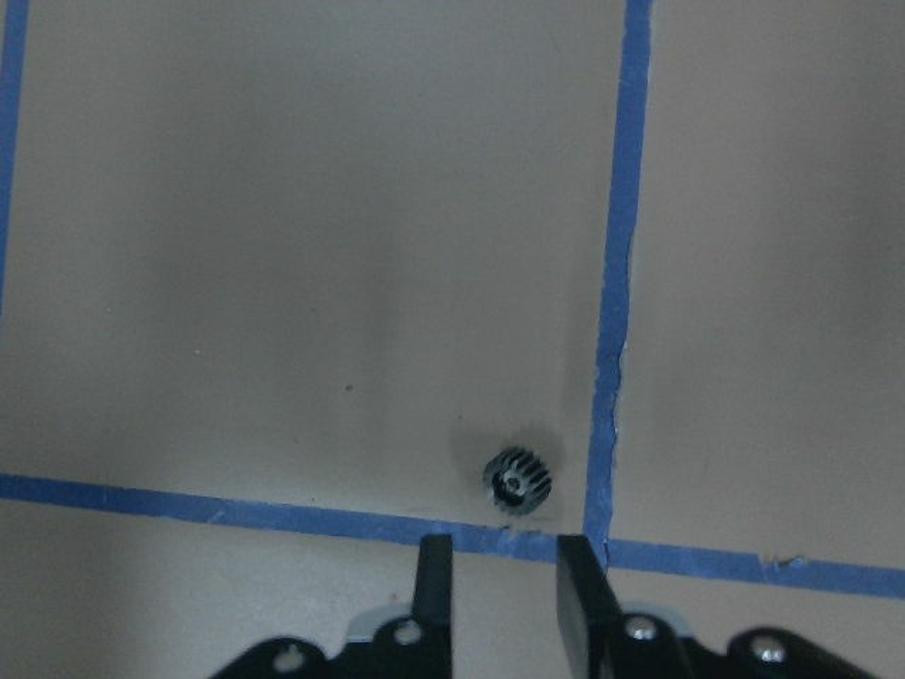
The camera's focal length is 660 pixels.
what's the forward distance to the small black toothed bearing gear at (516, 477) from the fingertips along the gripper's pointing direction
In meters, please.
0.072 m forward.
